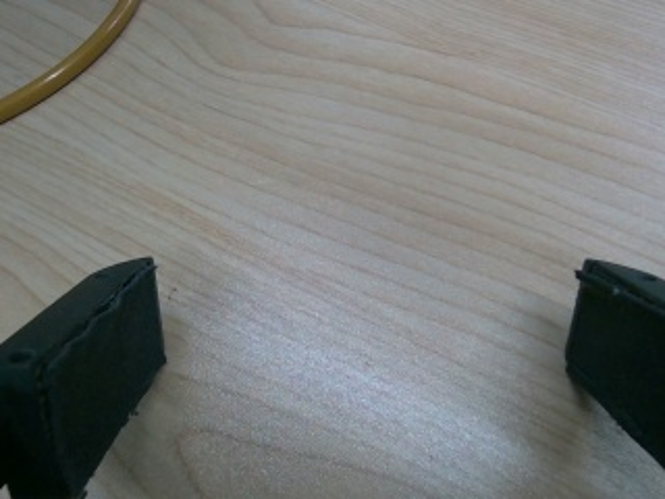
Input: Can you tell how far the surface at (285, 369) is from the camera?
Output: 9.7cm.
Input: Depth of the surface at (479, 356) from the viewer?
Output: 9.9cm.
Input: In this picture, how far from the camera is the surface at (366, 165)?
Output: 12.3cm.
